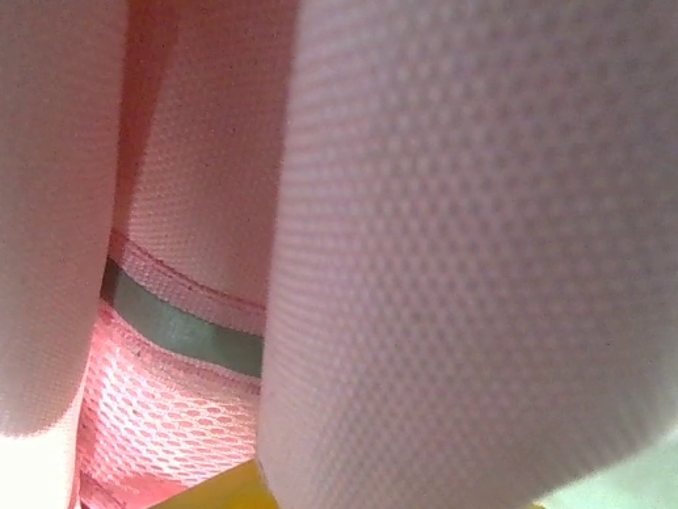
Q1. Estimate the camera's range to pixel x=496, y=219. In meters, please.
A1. 0.046 m.

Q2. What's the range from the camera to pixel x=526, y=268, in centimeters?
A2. 4.7 cm.

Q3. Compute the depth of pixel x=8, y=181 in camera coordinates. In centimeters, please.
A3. 7.5 cm.

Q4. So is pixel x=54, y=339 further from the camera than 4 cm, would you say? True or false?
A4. True.

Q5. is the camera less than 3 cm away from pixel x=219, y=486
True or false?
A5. False.

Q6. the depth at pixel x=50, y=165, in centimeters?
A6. 7.8 cm.

